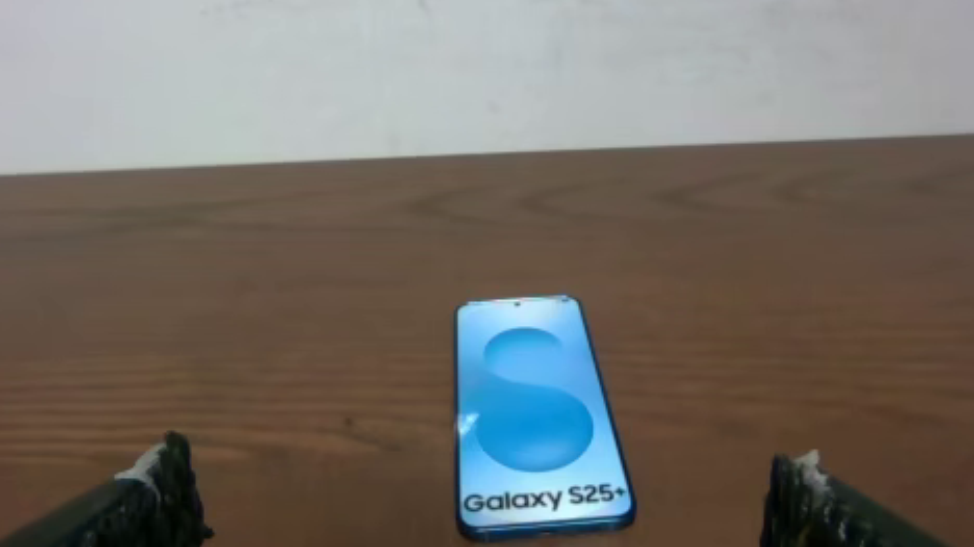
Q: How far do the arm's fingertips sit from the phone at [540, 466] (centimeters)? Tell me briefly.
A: Distance from the fingertips to the phone at [540, 466]: 20.8 cm.
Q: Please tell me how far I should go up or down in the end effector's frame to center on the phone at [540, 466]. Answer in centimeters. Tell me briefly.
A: Go 13.8 cm down.
